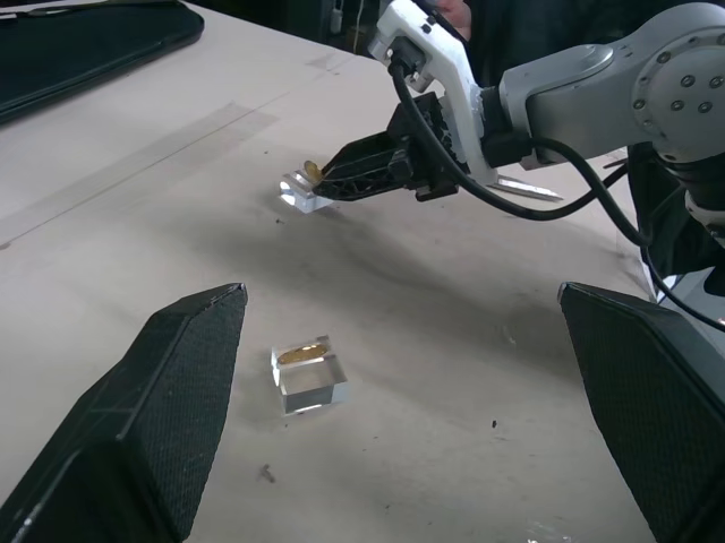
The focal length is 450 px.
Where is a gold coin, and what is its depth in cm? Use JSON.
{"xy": [306, 353], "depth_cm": 20.9}
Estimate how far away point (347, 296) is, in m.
0.257
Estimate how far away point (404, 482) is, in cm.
18.4
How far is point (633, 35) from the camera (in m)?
0.208
